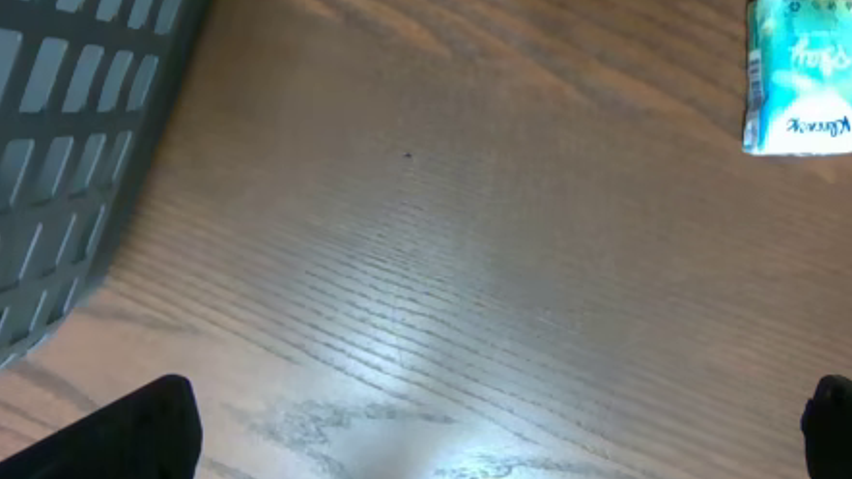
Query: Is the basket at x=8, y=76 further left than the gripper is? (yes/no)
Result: yes
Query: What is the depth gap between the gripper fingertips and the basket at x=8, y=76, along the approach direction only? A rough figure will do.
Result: 113 millimetres
